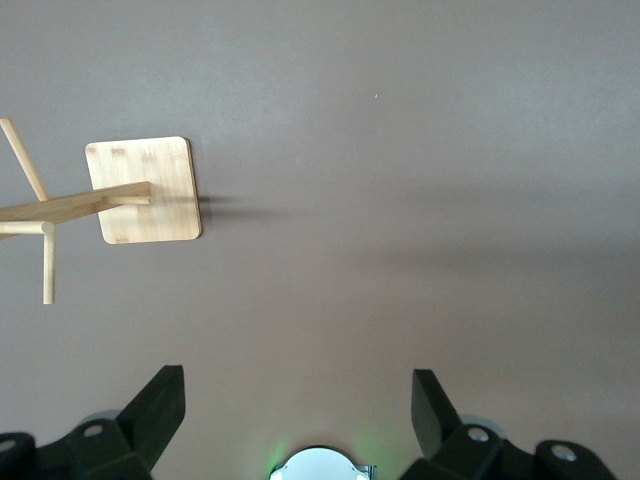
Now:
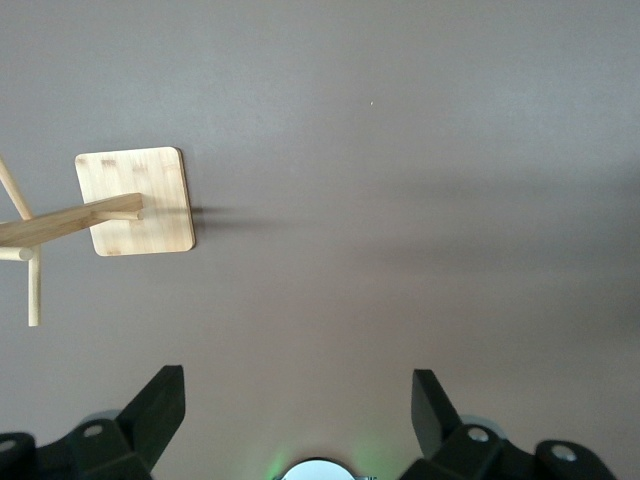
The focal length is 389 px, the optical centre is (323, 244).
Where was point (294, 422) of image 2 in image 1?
[296, 410]
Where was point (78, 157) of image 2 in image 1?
[88, 146]
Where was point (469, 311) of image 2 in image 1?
[469, 301]
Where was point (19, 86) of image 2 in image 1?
[32, 76]
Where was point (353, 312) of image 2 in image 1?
[355, 301]
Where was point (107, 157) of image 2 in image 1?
[117, 146]
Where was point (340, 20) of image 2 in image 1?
[346, 14]
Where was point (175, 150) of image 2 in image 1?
[183, 140]
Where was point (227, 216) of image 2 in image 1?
[233, 205]
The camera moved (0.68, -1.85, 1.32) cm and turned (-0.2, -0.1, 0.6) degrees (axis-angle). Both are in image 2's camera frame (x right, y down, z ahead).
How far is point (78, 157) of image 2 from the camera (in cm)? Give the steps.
Same point in image 1: (88, 146)
Lens distortion: small
Corrected for the turn = (88, 146) rotated by (0.2, 0.1, -0.6) degrees = (88, 147)
Shift in x = 88 − 78 = 10 px
Pixels from centre = 88 − 323 = -235 px
Depth = (focal length × move right − pixels from centre × move ahead) ÷ shift = (389 × 0.68 − (-235) × 1.32) ÷ 10 = (264.52 − (-310.2)) ÷ 10 = 574.72 ÷ 10 = 57.5 cm
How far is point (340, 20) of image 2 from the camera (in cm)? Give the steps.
Same point in image 1: (346, 14)
Lens distortion: small
Corrected for the turn = (346, 14) rotated by (0.2, 0.1, -0.6) degrees = (344, 12)
Shift in y = 12 − 20 = -8 px, too small to triangulate
Depth by eye ≈ 52.9 cm
